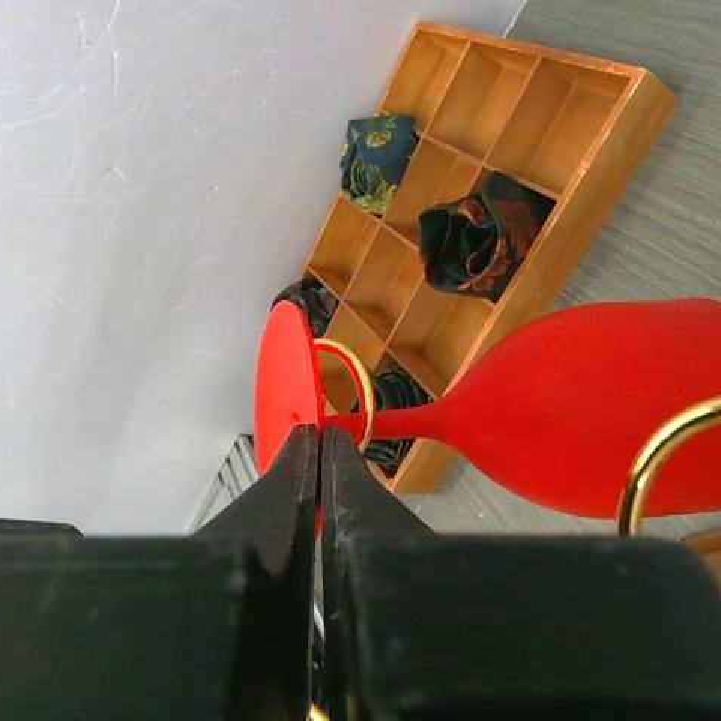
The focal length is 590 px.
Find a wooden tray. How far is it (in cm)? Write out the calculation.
Pixel: (564, 120)
Edge pixels: (397, 362), (554, 49)
Apparent span = sqrt((554 - 397)^2 + (362 - 49)^2) = 350 px
True span ≈ 25.9 cm
Distance = focal length * true span / apparent span = 590 * 25.9 / 350 = 43.7 cm
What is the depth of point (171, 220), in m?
0.569
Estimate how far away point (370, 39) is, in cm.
53.6
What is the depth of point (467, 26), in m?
0.545
